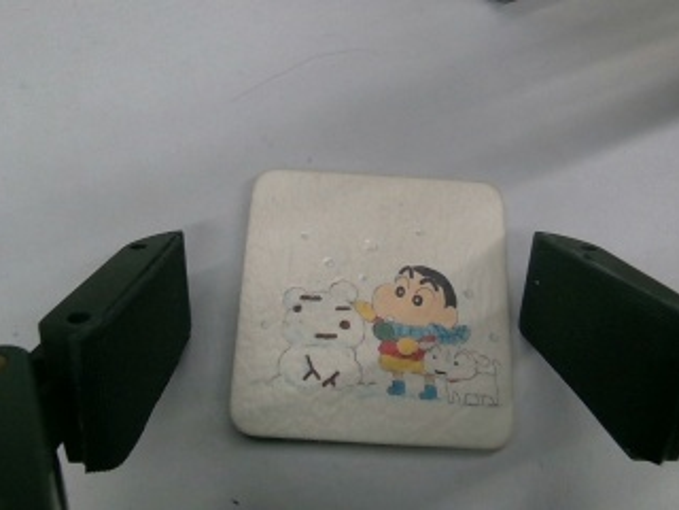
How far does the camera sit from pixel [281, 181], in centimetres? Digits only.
10.8
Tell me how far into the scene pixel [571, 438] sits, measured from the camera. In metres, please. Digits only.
0.100
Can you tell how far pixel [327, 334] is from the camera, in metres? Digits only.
0.102
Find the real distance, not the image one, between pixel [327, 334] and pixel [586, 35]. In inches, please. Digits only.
4.2
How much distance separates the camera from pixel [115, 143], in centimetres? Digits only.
11.4
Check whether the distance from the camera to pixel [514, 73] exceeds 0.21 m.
Nope
